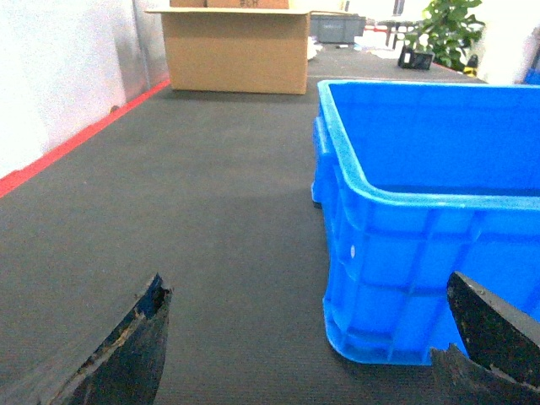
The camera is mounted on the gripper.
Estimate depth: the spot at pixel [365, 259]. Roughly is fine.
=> 24 cm.
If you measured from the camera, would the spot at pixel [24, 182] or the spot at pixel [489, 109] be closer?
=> The spot at pixel [489, 109].
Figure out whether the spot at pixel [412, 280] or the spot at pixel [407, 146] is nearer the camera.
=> The spot at pixel [412, 280].
